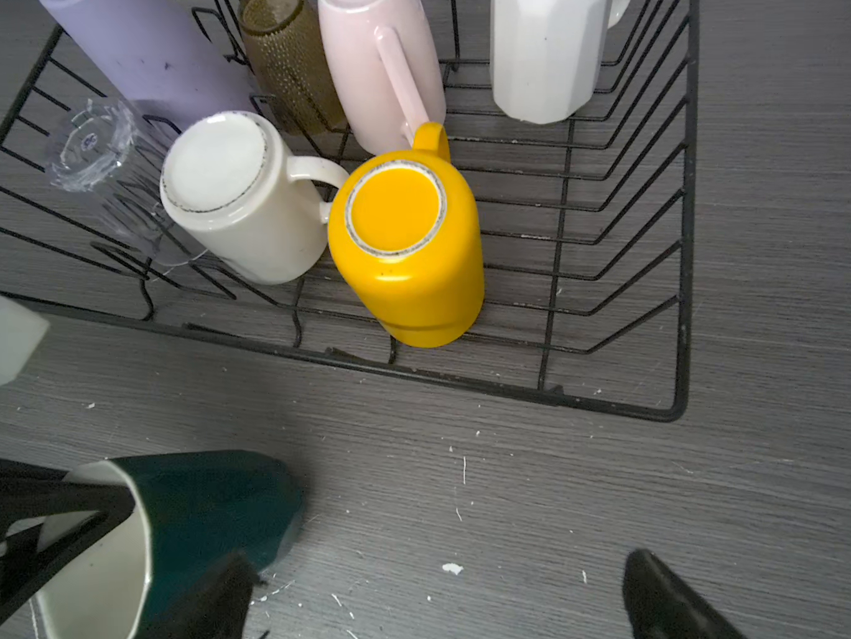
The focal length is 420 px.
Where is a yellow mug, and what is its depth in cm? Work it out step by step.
Pixel: (412, 264)
Endpoints: (343, 277), (478, 215)
Size in the image = sqrt((478 - 343)**2 + (277 - 215)**2) = 149 px
Physical size ~ 7.3 cm
Distance from the camera = focal length * physical size / size in the image = 420 * 7.3 / 149 = 20.6 cm
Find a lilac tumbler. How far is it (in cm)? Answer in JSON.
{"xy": [140, 38], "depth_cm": 27.8}
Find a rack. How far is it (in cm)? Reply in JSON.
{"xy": [685, 213], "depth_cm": 19.1}
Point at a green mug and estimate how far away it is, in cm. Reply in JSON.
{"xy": [218, 504], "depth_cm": 22.5}
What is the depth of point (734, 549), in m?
0.25
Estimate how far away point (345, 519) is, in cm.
29.0
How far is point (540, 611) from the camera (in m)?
0.26
